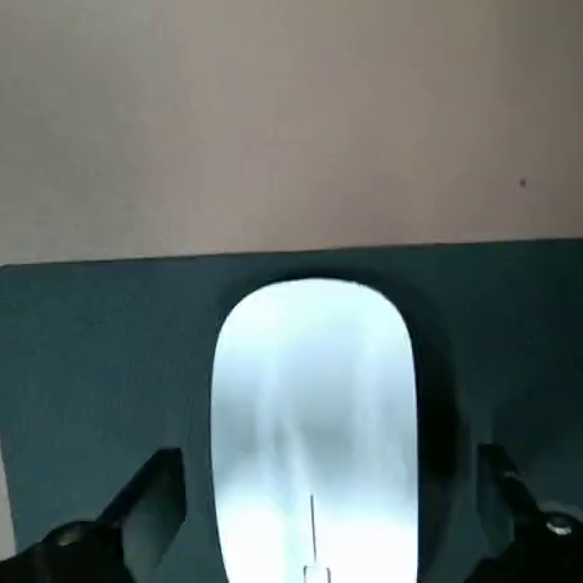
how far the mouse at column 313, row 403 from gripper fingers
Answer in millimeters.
About 25 mm
